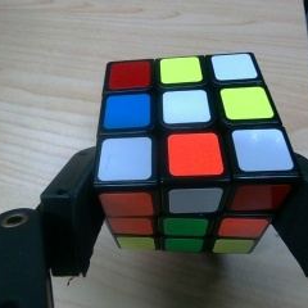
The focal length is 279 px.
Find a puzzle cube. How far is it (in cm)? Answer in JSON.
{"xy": [187, 154], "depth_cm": 7.5}
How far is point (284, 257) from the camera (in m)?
0.132
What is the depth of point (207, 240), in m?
0.095
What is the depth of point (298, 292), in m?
0.124
